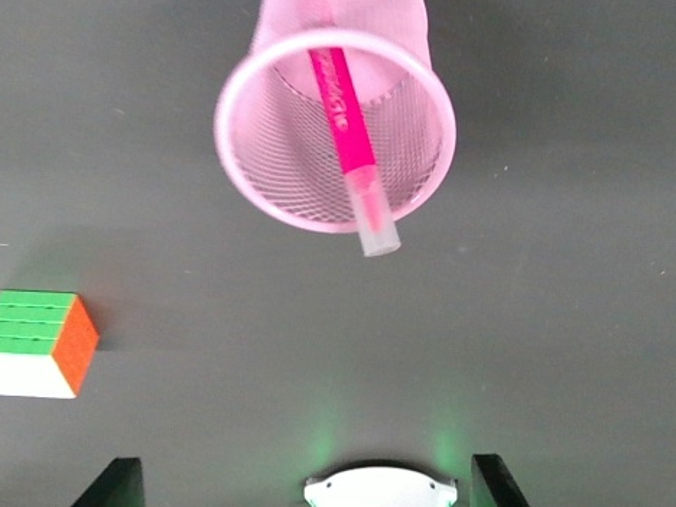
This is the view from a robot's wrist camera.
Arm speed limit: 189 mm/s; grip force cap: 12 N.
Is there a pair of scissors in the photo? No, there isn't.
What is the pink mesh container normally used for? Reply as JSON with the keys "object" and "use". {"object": "pink mesh container", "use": "holding pens and other stationery"}
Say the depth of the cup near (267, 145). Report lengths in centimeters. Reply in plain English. Depth: 25.9 cm.
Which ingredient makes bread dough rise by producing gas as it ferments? Yeast
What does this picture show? A pink mesh holder with a pink pen-like marker in it and a colorful cube sit on a dark grey surface, with dark gripper tips and a white rounded part at the bottom edge.
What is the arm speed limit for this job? 189 mm/s
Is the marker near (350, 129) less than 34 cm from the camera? yes
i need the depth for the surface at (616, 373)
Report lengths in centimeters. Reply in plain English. 48.9 cm or so.
